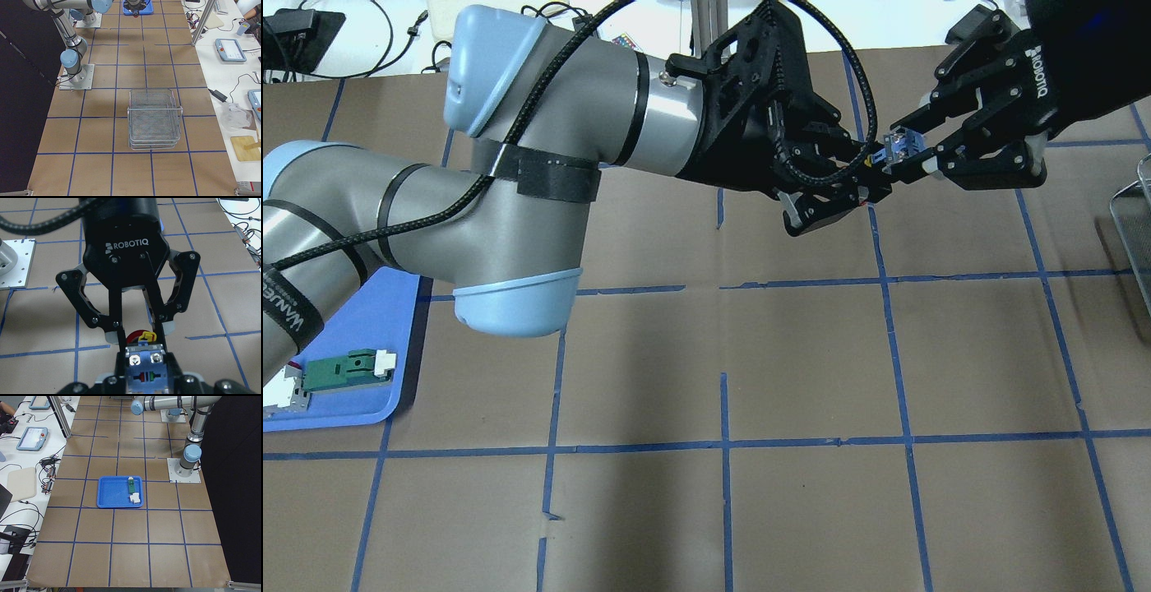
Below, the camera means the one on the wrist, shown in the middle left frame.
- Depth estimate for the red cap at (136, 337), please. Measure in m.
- The camera is 0.185m from the red cap at (136, 337).
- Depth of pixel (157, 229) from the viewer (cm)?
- Close to 17.6cm.
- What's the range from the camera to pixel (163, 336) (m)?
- 0.179m from the camera.
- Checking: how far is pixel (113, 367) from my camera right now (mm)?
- 550mm.
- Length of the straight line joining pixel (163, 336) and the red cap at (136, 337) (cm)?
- Roughly 2.6cm.
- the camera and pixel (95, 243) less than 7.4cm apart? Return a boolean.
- False
